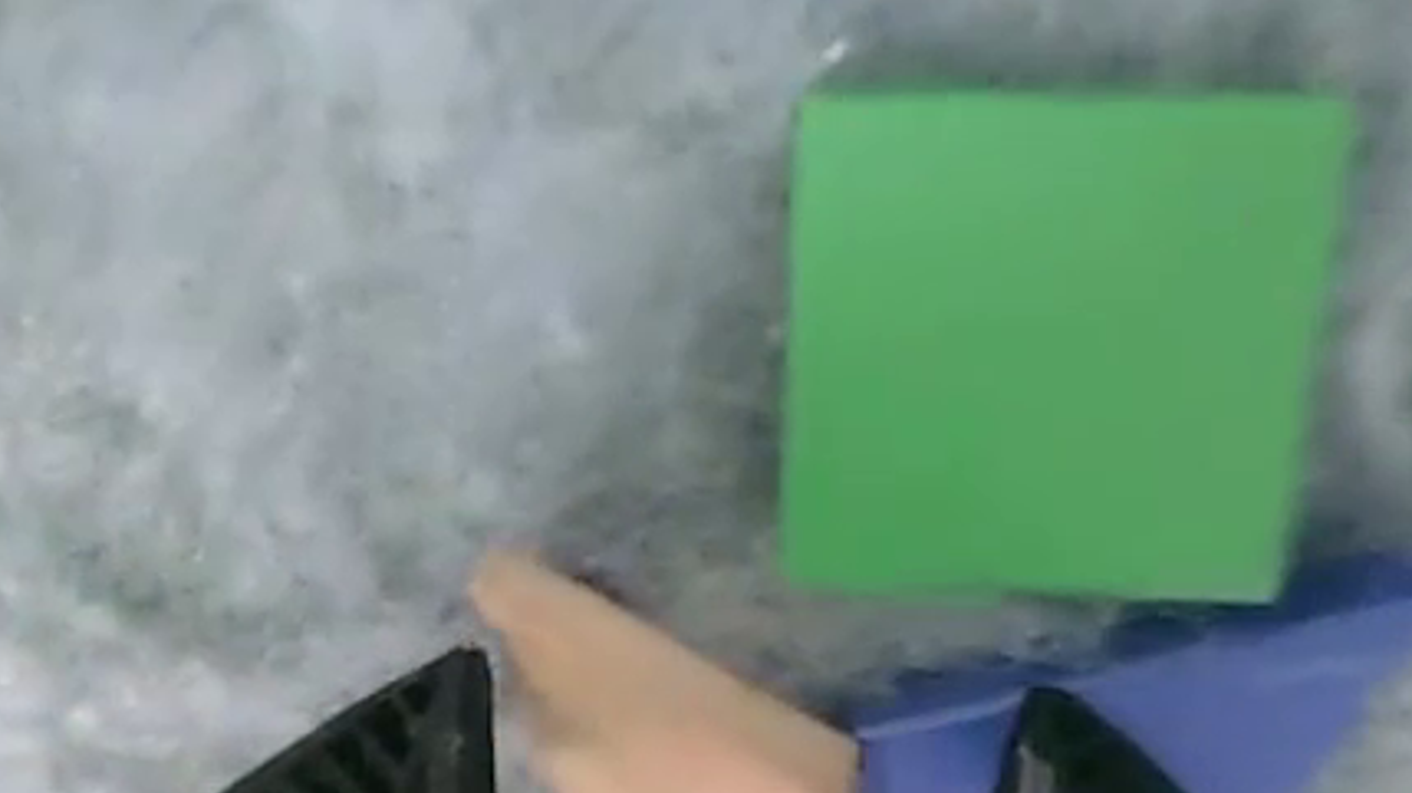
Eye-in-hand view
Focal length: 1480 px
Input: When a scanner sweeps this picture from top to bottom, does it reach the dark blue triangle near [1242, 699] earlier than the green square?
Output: No.
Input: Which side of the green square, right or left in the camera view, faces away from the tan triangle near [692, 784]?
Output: Right.
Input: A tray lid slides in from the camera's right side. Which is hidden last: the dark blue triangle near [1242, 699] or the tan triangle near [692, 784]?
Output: The tan triangle.
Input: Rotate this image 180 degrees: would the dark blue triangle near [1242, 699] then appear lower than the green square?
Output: No.
